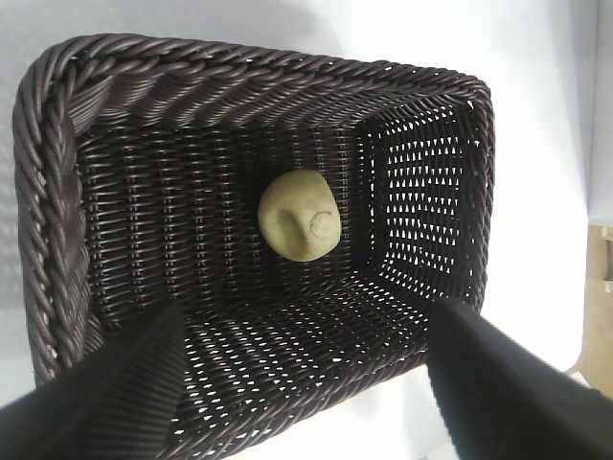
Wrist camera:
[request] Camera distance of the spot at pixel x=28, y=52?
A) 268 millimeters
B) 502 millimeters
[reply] A)
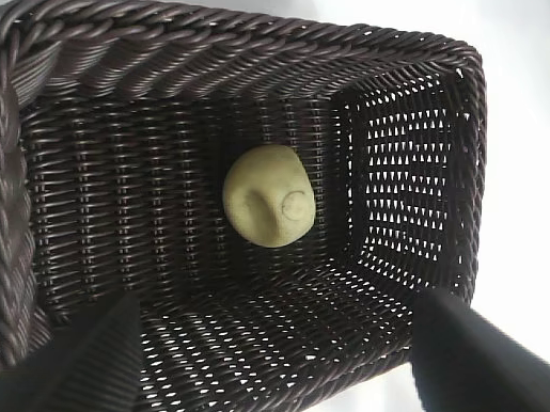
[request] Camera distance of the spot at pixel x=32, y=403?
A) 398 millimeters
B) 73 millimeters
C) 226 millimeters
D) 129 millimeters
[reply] B)
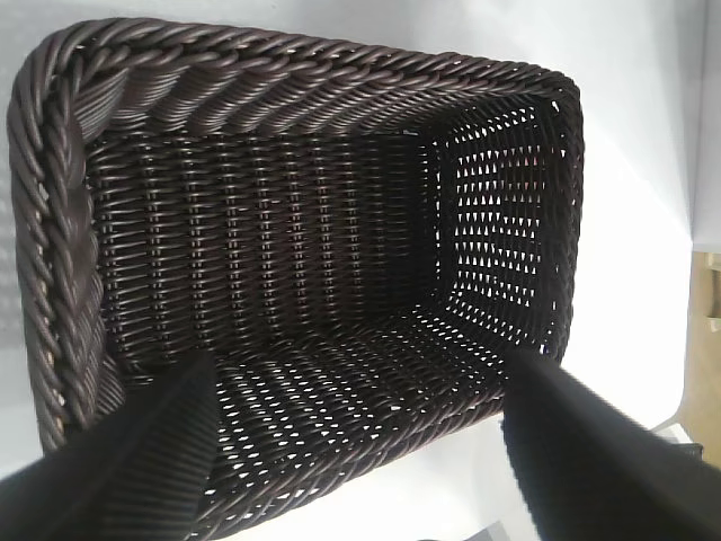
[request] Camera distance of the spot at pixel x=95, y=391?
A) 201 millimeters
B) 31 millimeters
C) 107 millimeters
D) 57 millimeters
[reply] A)
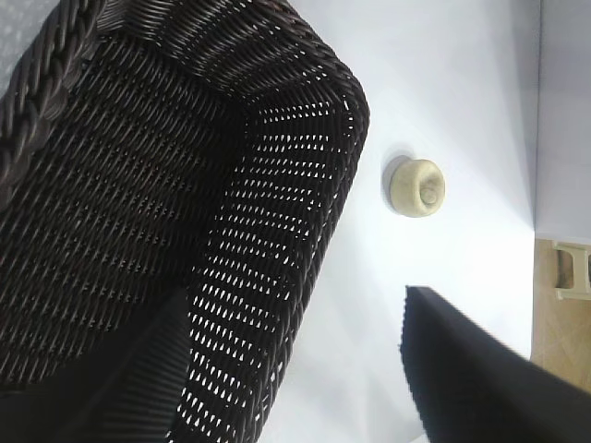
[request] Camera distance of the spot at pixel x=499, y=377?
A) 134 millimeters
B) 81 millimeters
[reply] B)
